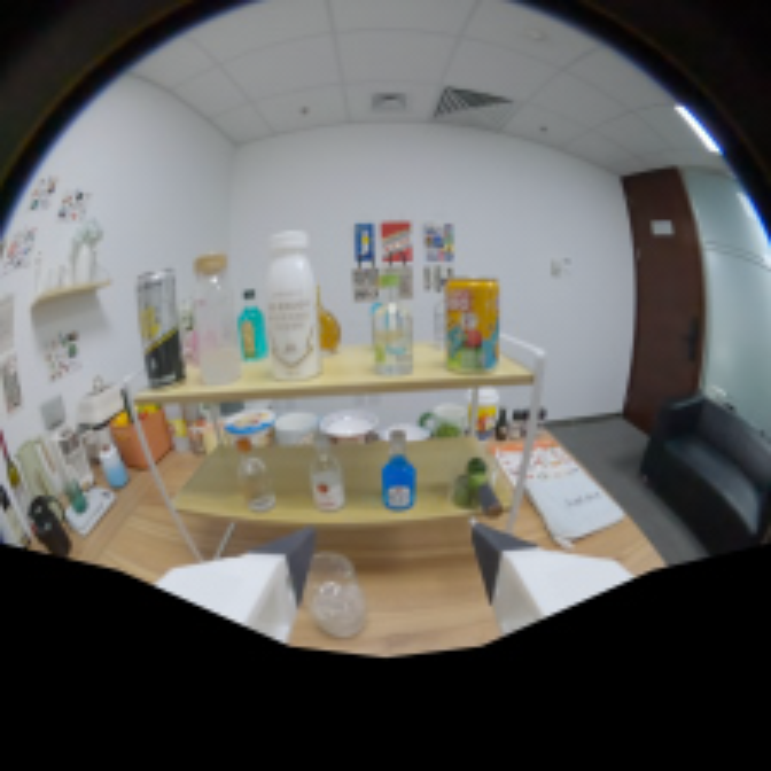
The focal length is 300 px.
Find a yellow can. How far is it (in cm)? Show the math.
Location: (469, 325)
Opposite edges: (445, 325), (497, 325)
Size in pixels = 497 − 445 = 52 px
True size ≈ 5.0 cm
Depth = focal length × true size / size in pixels = 300 × 5.0 / 52 = 28.8 cm
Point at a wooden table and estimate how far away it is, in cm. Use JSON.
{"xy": [431, 604], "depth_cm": 34.8}
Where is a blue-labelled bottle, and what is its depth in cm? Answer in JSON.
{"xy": [397, 476], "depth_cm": 33.1}
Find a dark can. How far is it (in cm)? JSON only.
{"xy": [160, 328], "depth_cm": 26.6}
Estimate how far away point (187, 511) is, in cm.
32.5
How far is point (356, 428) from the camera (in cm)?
75.7
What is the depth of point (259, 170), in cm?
165.6
